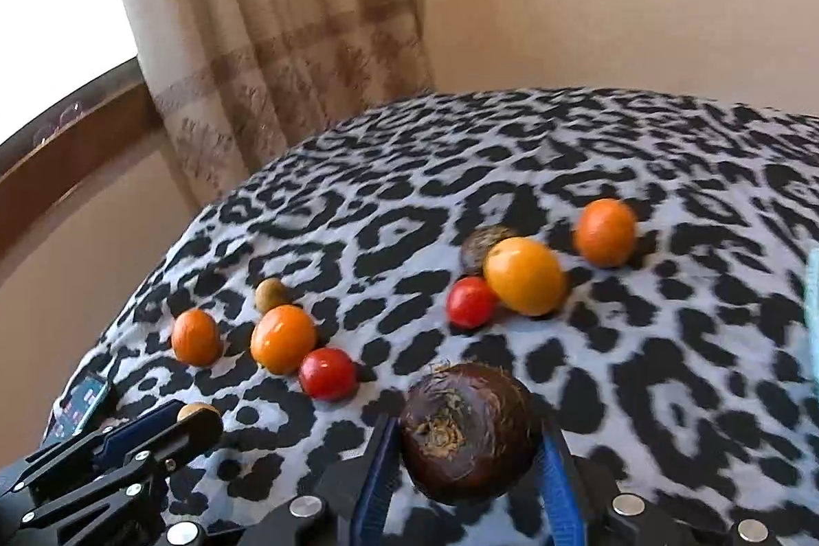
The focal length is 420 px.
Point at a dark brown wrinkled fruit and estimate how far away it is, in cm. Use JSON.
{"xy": [469, 427], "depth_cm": 10.7}
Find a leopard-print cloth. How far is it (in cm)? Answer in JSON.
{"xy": [672, 368], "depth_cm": 18.6}
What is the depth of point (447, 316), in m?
0.24
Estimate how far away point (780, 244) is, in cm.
22.0
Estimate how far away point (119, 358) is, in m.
0.27
